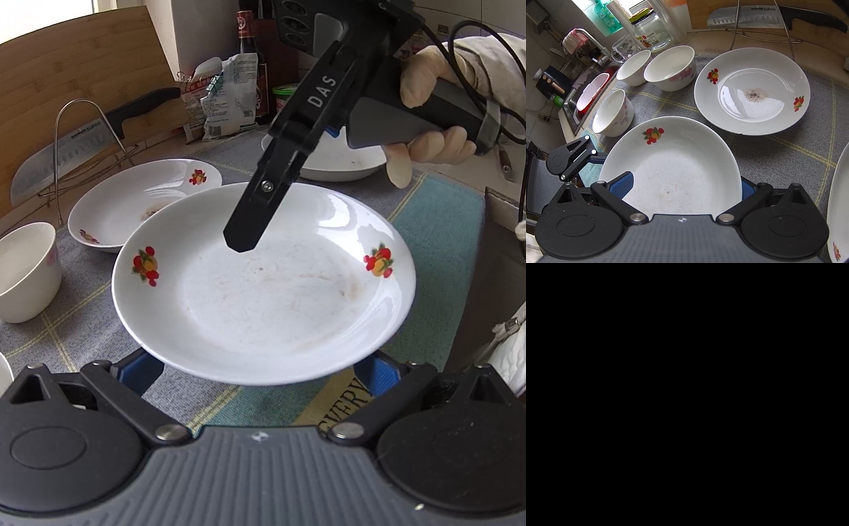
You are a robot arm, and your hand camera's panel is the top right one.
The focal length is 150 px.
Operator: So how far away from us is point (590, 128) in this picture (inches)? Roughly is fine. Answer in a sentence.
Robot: The photo places point (590, 128) at a depth of 16 in.
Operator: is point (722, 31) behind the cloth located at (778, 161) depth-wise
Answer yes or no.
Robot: Yes.
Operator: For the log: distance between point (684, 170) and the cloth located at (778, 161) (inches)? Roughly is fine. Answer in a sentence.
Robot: The distance separating point (684, 170) and the cloth located at (778, 161) is roughly 5 in.
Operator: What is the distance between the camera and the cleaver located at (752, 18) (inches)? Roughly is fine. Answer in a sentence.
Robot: Looking through the camera, the cleaver located at (752, 18) is about 7 in away.
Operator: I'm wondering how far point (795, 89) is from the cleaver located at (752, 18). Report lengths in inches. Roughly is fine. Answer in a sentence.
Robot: The real-world distance between the cleaver located at (752, 18) and point (795, 89) is approximately 6 in.
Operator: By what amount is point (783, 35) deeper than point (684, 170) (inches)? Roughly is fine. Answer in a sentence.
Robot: With point (684, 170) set to zero depth, point (783, 35) sits at 3 in.
